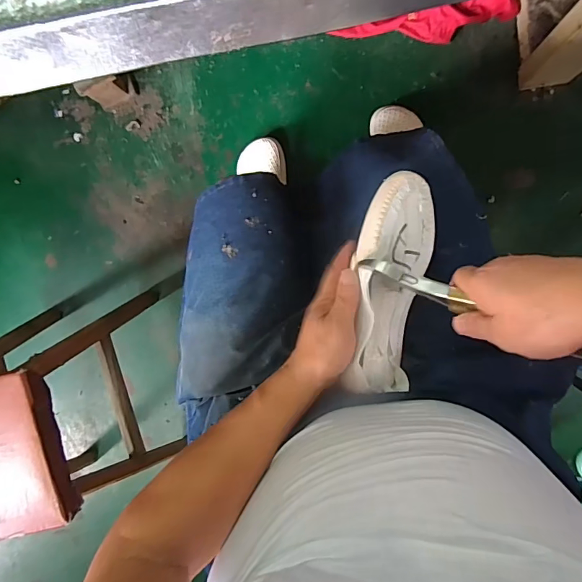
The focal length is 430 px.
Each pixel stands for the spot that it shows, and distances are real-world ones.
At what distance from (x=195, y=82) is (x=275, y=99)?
202 mm

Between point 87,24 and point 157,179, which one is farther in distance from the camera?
point 157,179

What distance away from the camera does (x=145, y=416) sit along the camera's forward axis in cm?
111.2

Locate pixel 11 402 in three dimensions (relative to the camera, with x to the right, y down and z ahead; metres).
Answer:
(-0.377, 0.151, 0.573)

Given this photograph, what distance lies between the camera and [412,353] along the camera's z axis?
445mm

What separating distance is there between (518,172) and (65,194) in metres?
1.079

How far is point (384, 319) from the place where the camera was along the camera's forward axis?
0.432m

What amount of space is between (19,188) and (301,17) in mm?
1045

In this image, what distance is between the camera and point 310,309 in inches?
17.20

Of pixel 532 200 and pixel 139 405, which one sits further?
pixel 139 405

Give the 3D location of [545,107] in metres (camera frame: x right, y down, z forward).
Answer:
(0.527, -0.379, 0.884)

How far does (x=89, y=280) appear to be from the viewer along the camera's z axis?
3.626ft

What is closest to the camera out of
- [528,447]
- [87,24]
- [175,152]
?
[87,24]

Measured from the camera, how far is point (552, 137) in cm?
89.7

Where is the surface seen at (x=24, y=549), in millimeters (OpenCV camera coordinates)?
(-769, 749, 1225)

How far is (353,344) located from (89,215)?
91.3 cm

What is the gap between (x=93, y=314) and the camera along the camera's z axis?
1.114 meters

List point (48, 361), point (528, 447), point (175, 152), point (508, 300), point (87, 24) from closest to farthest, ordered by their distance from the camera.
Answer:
point (508, 300) < point (87, 24) < point (528, 447) < point (48, 361) < point (175, 152)

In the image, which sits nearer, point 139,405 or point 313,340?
point 313,340

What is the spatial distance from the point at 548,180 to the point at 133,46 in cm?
89.3

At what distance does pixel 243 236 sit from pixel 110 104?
0.790 m

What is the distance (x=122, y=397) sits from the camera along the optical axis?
867mm

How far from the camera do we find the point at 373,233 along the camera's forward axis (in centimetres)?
41.3
